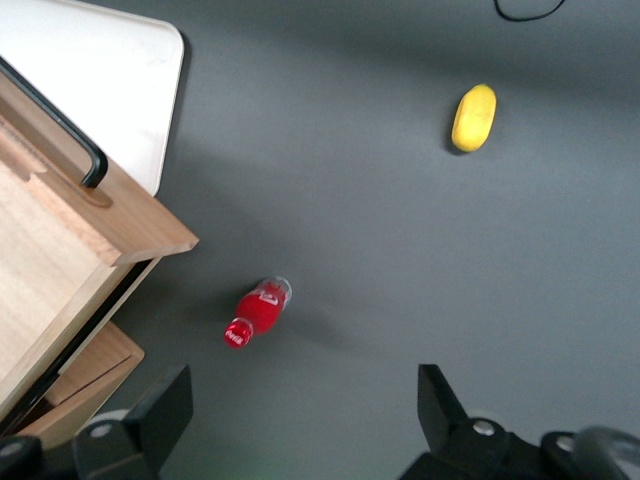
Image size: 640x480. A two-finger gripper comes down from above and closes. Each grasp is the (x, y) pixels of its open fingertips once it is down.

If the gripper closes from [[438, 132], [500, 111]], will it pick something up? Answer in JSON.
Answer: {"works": true}

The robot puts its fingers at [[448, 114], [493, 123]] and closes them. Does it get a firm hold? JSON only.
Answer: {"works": true}

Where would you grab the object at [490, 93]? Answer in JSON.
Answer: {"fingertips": [[445, 113], [495, 126]]}

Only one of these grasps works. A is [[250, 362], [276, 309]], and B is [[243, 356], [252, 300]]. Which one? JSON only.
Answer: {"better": "B", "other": "slips"}

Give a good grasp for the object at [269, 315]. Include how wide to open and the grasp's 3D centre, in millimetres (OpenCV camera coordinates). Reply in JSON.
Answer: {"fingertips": [[217, 316], [272, 332]], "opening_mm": 66, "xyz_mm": [-93, 97, 446]}

